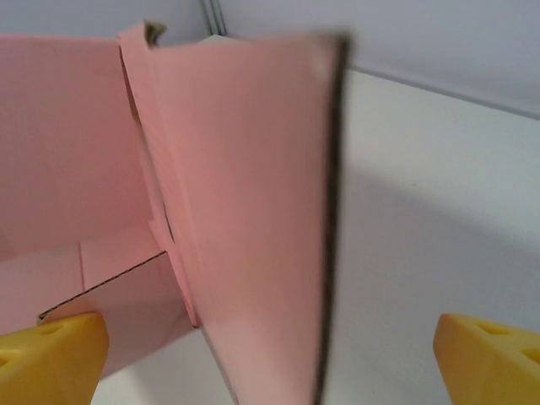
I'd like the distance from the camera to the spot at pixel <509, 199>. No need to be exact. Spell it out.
Twelve inches
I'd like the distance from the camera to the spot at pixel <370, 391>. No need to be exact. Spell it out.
Nine inches
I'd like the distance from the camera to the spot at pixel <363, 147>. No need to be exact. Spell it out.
Sixteen inches
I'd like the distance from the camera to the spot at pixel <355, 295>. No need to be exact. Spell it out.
Eleven inches
